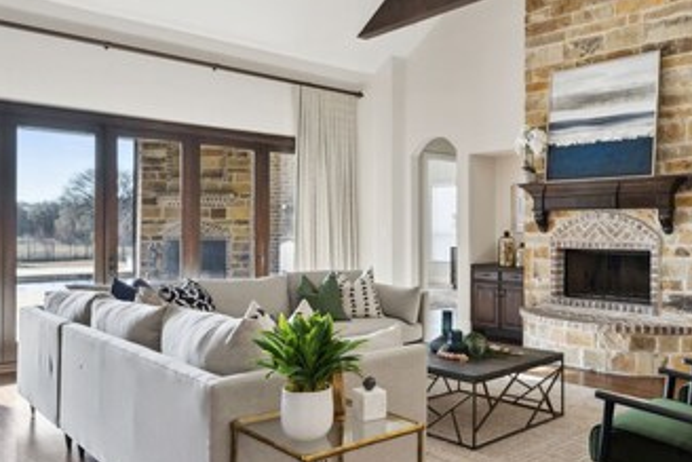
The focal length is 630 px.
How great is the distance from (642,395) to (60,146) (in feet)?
18.4

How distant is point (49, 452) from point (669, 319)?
15.5ft

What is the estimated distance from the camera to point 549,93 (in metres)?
6.17

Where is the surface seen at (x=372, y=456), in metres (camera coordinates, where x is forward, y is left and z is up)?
(2.75, -0.13, -0.99)

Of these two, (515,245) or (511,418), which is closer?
(511,418)

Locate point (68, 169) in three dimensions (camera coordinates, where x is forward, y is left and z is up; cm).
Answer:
(632, 258, 58)

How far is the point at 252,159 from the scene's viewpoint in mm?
7521

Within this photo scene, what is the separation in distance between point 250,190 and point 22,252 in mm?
2409

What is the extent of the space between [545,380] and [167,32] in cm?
496

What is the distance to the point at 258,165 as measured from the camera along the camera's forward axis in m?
7.54

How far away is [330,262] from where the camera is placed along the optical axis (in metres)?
7.78

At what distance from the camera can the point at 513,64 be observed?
6.71 m

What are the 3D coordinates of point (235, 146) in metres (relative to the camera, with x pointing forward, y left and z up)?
(7.36, 1.22, 0.96)

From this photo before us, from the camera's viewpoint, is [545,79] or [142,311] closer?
[142,311]

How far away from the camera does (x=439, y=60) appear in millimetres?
7467

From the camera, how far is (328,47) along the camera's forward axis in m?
7.33

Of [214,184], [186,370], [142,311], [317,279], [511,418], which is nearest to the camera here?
[186,370]

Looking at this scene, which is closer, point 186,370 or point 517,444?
point 186,370

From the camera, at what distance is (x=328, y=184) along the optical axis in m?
7.82

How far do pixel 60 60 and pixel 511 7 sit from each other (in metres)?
4.54

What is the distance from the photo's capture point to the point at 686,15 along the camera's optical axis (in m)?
5.14

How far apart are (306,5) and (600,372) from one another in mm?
4730

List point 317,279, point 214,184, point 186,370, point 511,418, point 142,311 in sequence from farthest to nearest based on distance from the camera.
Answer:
point 214,184
point 317,279
point 511,418
point 142,311
point 186,370
